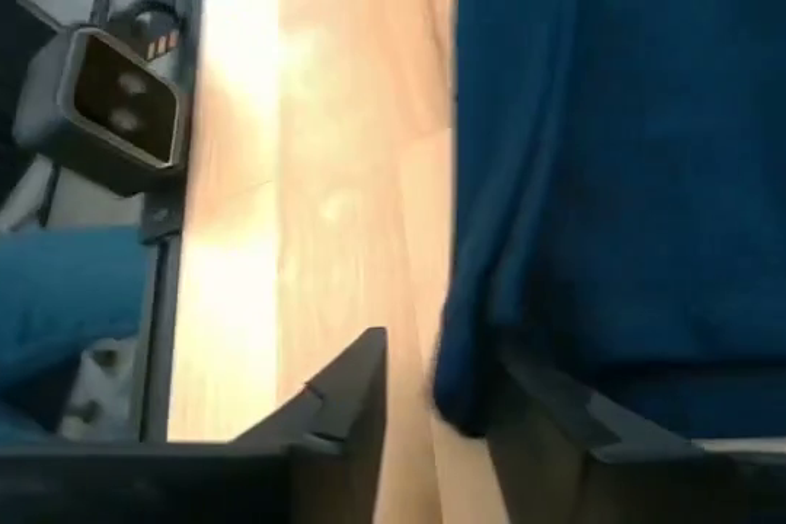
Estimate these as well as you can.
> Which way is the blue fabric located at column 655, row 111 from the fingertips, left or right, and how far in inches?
2.1 inches right
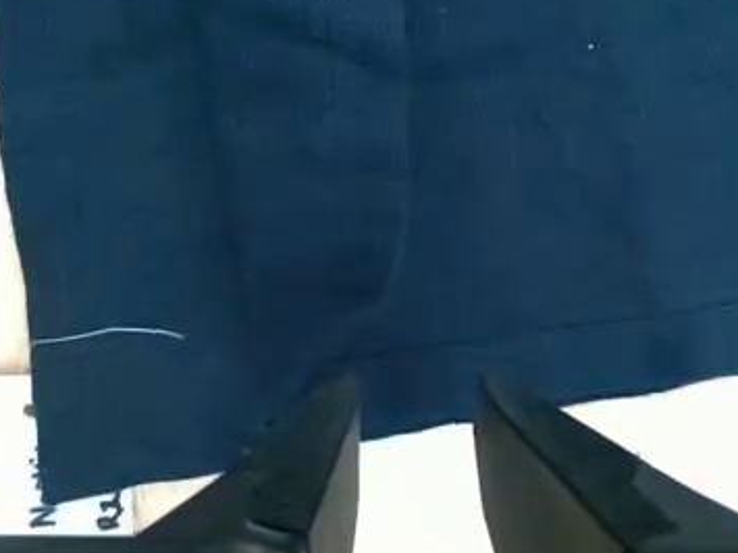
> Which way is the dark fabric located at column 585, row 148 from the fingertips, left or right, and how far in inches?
1.3 inches right
